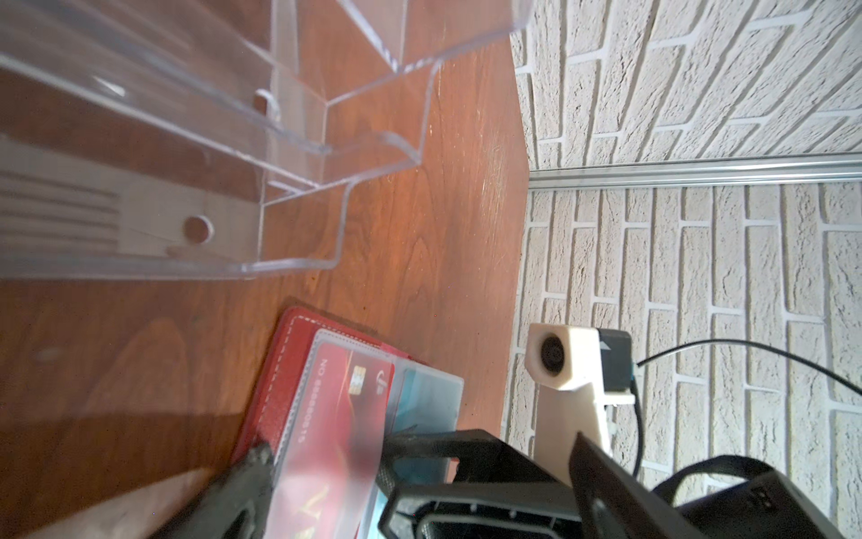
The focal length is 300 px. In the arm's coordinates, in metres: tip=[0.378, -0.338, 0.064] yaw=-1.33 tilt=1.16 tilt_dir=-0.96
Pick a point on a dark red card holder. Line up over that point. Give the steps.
Dark red card holder: pixel (279, 387)
Spot straight below the gripper: (318, 423)
Offset right in the image ≈ -0.013 m
Offset up in the image ≈ 0.019 m
Image right, in the arm's axes = (cos(yaw), sin(yaw)) = (cos(-1.33), sin(-1.33)) = (0.238, -0.971)
Image up, in the arm's axes = (-sin(yaw), cos(yaw)) = (0.971, 0.238)
Move = offset right × image right + offset up × image up = -0.013 × (0.238, -0.971) + 0.019 × (0.971, 0.238) = (0.015, 0.017) m
New position = tip + move = (0.378, -0.338) + (0.015, 0.017) = (0.393, -0.321) m
Length of the move = √(0.015² + 0.017²) = 0.023 m
Lined up already (within 0.02 m)? 0.023 ≥ 0.02, so no
